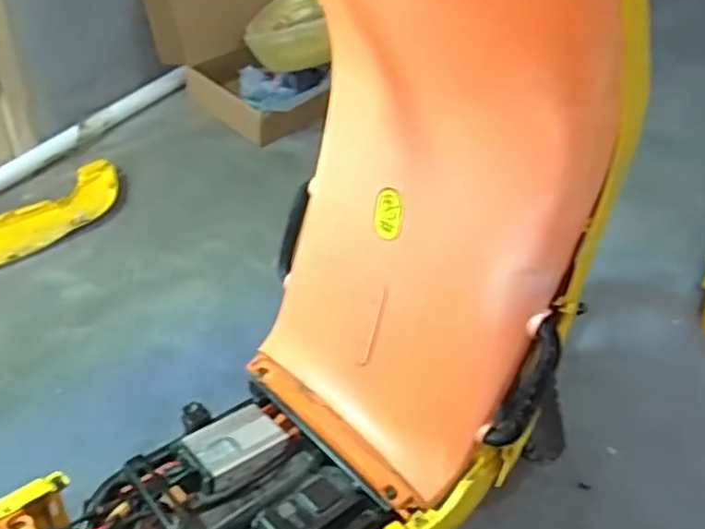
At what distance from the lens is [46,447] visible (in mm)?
922

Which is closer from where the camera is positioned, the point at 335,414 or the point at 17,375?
the point at 335,414

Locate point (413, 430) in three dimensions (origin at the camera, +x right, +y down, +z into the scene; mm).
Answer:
(61, 165, 688)

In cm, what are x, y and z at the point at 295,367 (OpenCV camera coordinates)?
(-6.5, 11.8, 78.3)

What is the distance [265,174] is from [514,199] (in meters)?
0.92

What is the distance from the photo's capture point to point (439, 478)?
2.206ft

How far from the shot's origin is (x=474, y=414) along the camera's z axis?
0.65 meters

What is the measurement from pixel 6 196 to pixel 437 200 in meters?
0.94

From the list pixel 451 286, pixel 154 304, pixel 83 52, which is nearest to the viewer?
pixel 451 286

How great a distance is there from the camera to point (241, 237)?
1287 millimetres

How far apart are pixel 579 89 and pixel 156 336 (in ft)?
2.68

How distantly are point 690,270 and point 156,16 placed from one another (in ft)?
3.87

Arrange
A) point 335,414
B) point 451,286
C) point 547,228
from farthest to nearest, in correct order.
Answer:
point 335,414, point 451,286, point 547,228

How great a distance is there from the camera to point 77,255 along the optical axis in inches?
46.49

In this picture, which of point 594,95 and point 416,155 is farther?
point 416,155

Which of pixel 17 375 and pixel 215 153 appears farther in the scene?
pixel 215 153

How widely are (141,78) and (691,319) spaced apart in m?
1.21

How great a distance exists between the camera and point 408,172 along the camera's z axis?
627mm

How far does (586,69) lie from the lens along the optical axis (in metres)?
0.47

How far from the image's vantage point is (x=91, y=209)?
122.6 centimetres

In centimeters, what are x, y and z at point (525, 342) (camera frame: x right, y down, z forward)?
(15.1, 6.8, 61.0)

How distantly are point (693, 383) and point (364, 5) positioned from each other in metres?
0.97

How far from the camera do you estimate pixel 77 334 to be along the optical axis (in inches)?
42.28
